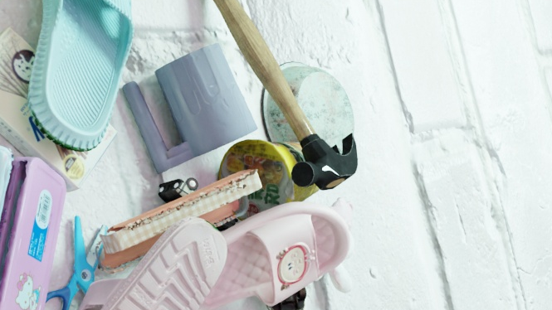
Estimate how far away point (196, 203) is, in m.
0.741
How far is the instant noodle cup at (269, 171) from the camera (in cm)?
88.9
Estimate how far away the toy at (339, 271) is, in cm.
96.9
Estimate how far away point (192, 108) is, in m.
0.790
